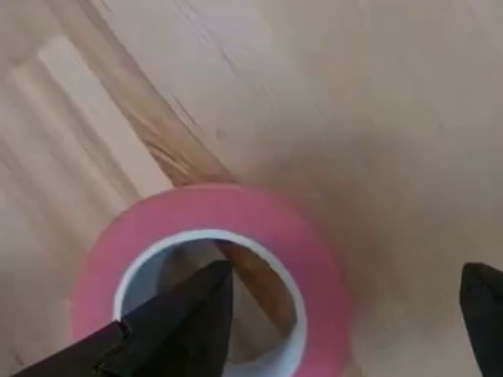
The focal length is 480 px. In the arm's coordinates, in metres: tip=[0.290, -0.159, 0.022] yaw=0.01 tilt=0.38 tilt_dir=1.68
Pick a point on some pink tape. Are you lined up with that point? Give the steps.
Pink tape: pixel (324, 290)
Going straight down, the gripper lands at: (350, 293)
Error right in the image ≈ -0.006 m
Error up in the image ≈ 0.001 m
Image right, in the arm's axes = (cos(yaw), sin(yaw)) = (cos(0.01), sin(0.01)) = (1.000, 0.010)
Image up, in the arm's axes = (-sin(yaw), cos(yaw)) = (-0.010, 1.000)
Move = error right × image right + error up × image up = -0.006 × (1.000, 0.010) + 0.001 × (-0.010, 1.000) = (-0.006, 0.001) m
New position = tip + move = (0.290, -0.159) + (-0.006, 0.001) = (0.284, -0.158) m
Length of the move = √((-0.006)² + 0.001²) = 0.006 m
Lined up (within 0.02 m)? 0.006 < 0.02, so yes
